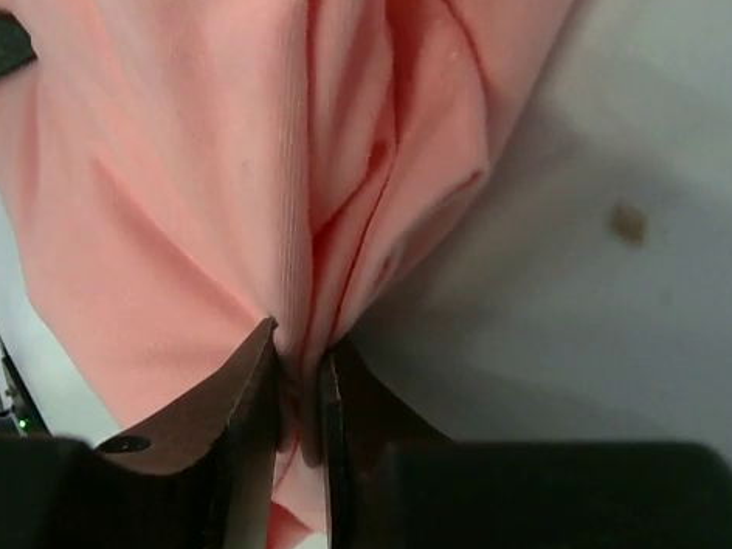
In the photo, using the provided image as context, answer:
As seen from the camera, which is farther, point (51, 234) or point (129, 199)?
point (51, 234)

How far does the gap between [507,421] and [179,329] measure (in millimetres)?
101

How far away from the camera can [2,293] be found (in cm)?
55.1

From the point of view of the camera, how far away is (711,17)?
0.070 m

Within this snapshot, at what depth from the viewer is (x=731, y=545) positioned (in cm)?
3.4

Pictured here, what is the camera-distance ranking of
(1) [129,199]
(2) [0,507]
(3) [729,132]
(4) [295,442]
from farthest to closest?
(1) [129,199], (4) [295,442], (3) [729,132], (2) [0,507]

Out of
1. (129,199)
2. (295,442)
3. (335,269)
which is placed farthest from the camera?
(129,199)

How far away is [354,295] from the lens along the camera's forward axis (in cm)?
12.0

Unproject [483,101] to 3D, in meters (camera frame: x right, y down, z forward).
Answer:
(0.018, -0.027, 0.097)

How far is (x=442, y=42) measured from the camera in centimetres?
10.1

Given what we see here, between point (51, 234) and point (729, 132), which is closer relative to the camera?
point (729, 132)

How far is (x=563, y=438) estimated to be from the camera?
105 mm

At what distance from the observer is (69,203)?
0.203 m

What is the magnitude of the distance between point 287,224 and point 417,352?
0.038 meters

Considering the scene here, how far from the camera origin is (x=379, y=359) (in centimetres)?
13.7

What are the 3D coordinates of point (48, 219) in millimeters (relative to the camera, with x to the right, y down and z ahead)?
(-115, -20, 212)

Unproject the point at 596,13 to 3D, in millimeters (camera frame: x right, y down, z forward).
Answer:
(30, -34, 79)

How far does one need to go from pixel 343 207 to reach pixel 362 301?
0.75 inches

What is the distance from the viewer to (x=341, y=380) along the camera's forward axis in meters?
0.104

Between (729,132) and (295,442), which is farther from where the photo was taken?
(295,442)

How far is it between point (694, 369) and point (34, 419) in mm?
664

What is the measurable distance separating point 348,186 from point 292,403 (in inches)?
2.08
